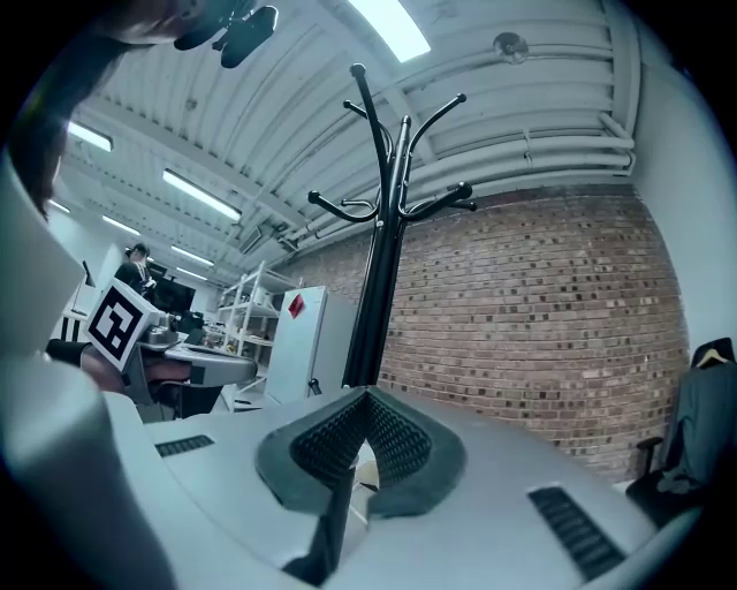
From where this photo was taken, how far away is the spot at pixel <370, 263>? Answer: 0.9 ft
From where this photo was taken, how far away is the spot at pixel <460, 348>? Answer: 3.4 ft
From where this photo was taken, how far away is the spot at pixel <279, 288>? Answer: 7.5 ft
